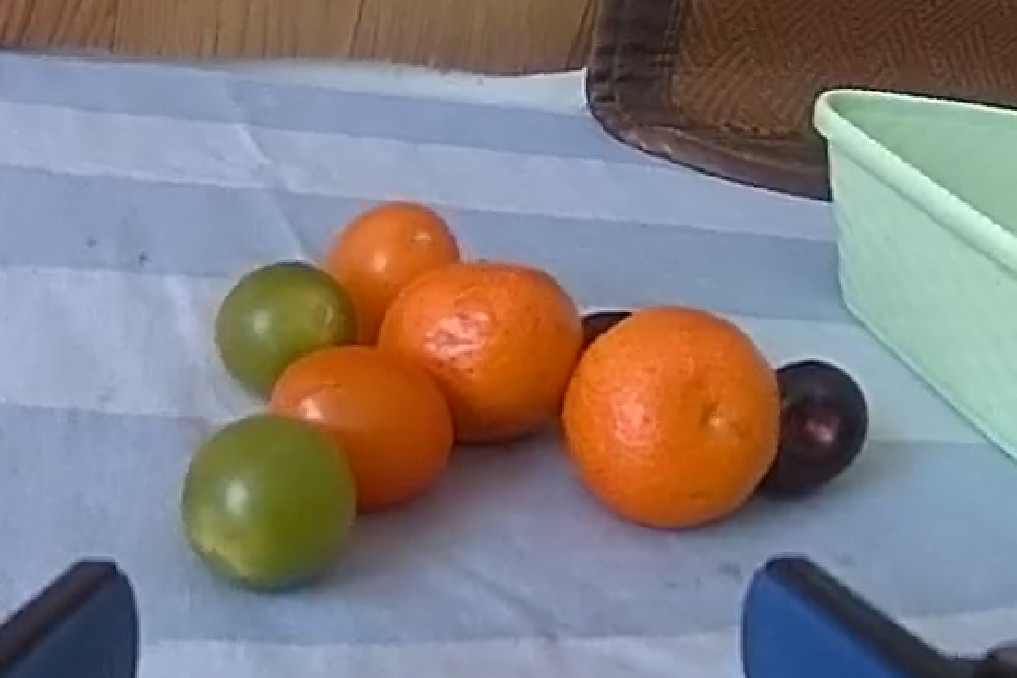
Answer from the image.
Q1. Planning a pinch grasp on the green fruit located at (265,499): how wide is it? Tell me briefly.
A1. Around 27mm, I'd say.

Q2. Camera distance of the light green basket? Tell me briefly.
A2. It's roughly 289mm from the lens.

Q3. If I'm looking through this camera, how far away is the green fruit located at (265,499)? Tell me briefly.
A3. The depth is 209mm.

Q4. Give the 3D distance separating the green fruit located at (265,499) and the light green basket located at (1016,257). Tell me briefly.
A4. Approximately 177mm.

